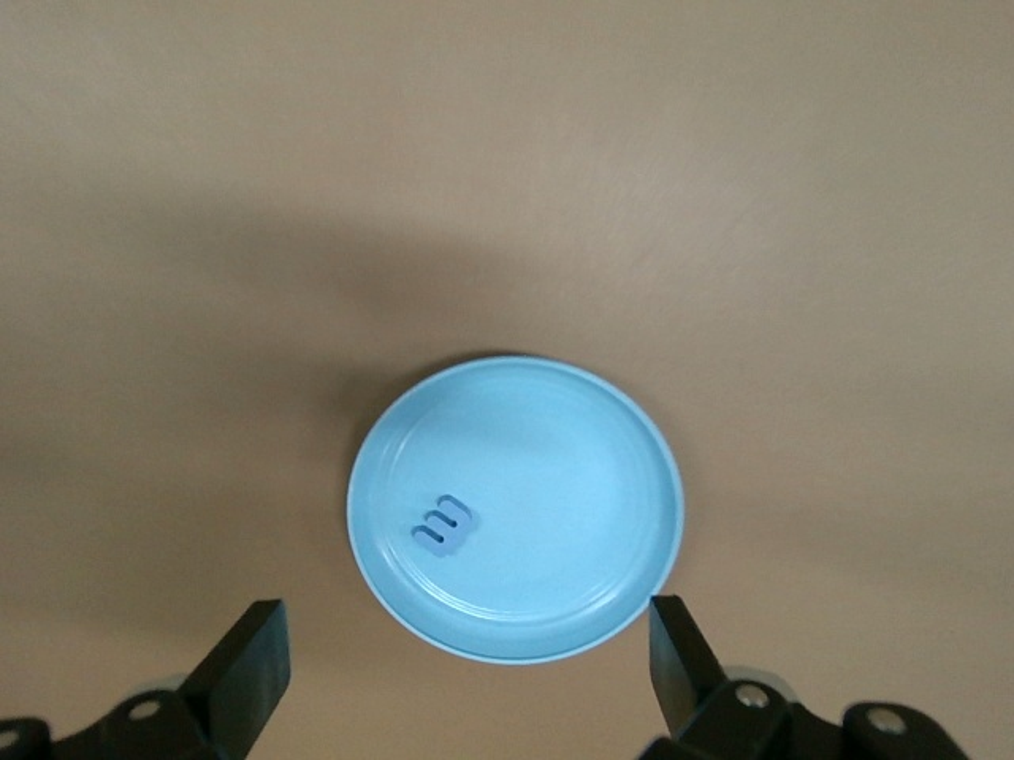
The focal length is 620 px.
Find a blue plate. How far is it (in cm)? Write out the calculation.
Pixel: (515, 491)
Edges: (349, 509), (682, 509)
Size in the image = 682 - 349 = 333 px
True size ≈ 19.6 cm
Distance = focal length · true size / size in the image = 620 · 19.6 / 333 = 36.5 cm
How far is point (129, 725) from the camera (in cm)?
9.9
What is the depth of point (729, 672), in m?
0.407
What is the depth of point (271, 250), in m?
0.347
